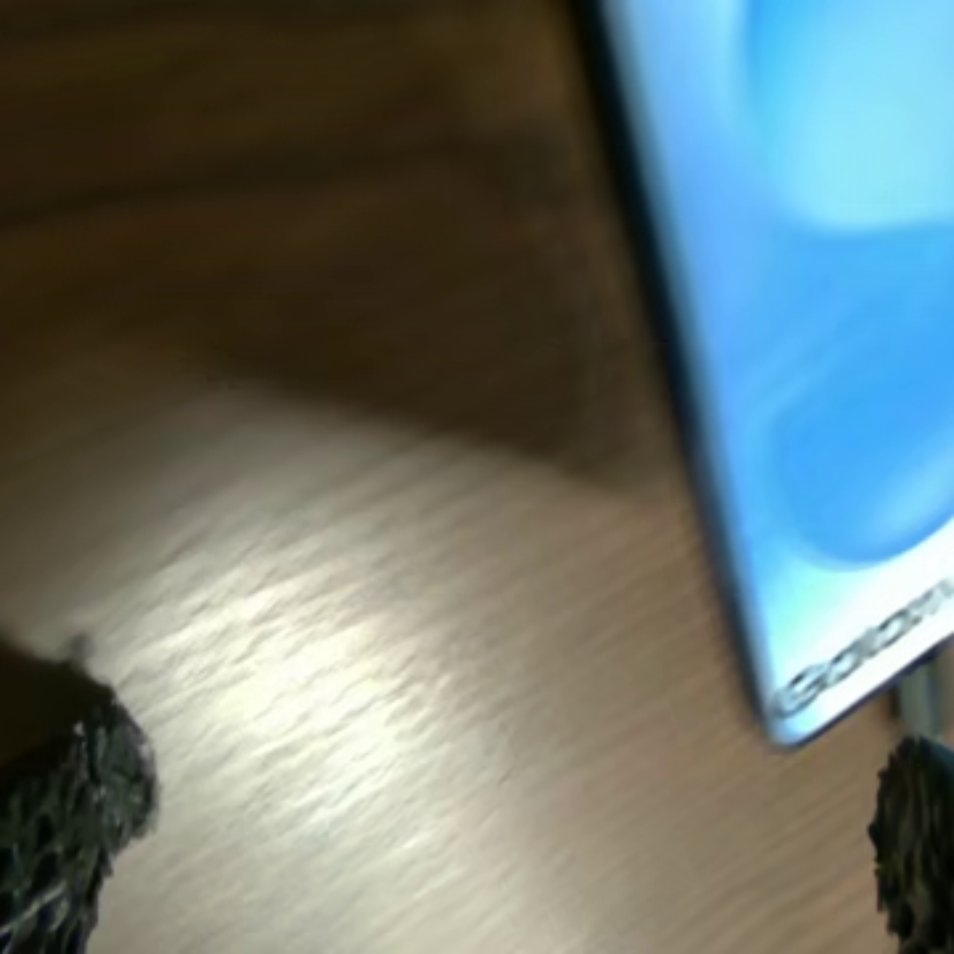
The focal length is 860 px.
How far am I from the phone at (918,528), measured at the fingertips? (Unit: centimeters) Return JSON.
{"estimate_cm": 9.4}
